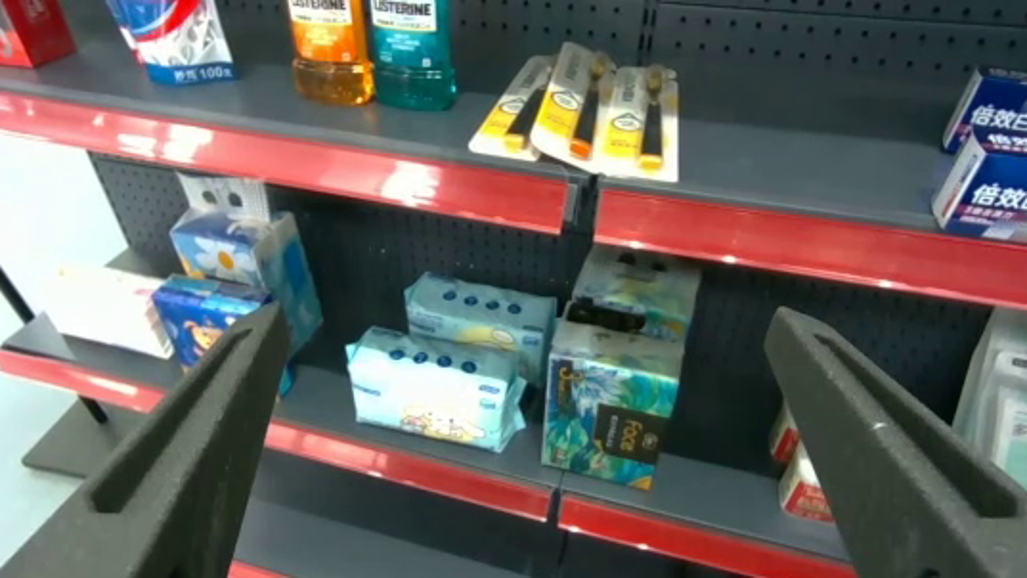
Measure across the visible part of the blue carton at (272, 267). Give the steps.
Real span ≈ 20.3 cm
Opposite edges: (191, 209), (318, 301)
Span in the image = √((318 − 191)² + (301 − 209)²) = 157 px
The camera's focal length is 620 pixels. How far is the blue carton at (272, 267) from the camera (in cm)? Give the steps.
Depth = focal length × real span / span in the image = 620 × 20.3 / 157 = 80.2 cm
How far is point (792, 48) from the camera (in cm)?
62.6
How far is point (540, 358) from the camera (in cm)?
81.4
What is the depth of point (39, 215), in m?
1.706
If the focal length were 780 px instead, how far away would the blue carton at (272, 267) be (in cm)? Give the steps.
Depth = focal length × real span / span in the image = 780 × 20.3 / 157 = 100.9 cm
